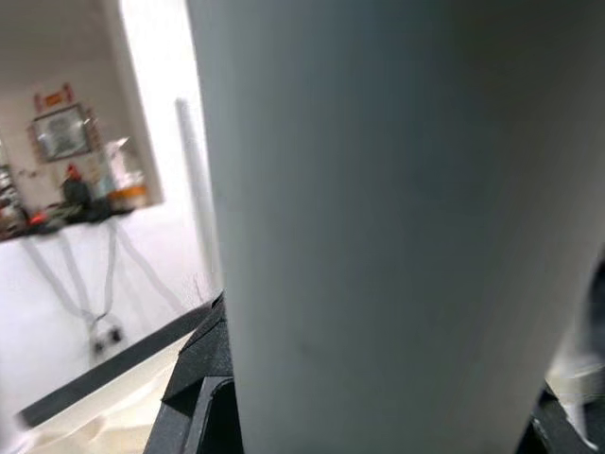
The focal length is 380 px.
Which one is farther, camera-wise: pixel x=179, y=368 or the leg near x=378, y=228? Reply in plain English.
Pixel x=179, y=368, it's more distant.
From where this photo was taken, how far away is pixel x=206, y=42? Reply in plain English.
Looks like 1.8 inches.
depth of pixel x=498, y=231
Reply in plain English.
Maybe 1.8 inches.
How far into the scene is pixel x=377, y=267, counting from the camera? Reply in plain English.
Depth: 1.9 inches.
Check: pixel x=305, y=423 nearer than 5 inches to camera? (yes/no)
Yes
What's the 3D distance the leg near x=378, y=228 to pixel x=492, y=371? Reply in plain English.
It's about 1.1 inches.
